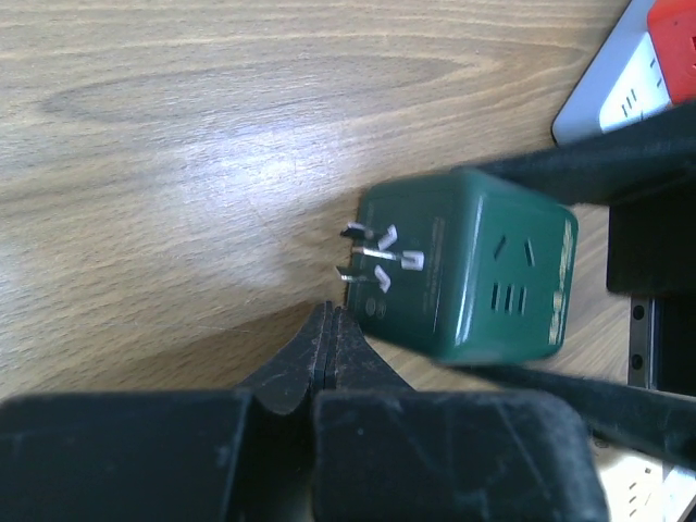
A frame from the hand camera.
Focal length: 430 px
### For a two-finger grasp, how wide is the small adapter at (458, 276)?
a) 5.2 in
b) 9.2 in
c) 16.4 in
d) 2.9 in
d) 2.9 in

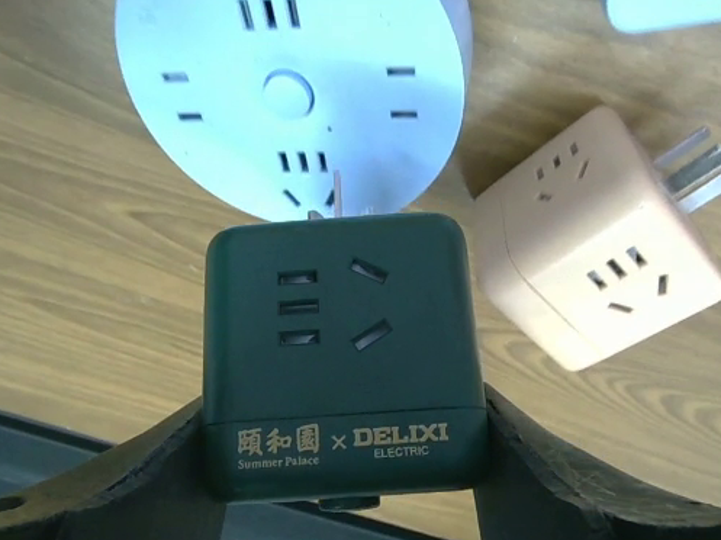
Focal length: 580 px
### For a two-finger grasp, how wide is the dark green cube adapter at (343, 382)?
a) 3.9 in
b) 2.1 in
b) 2.1 in

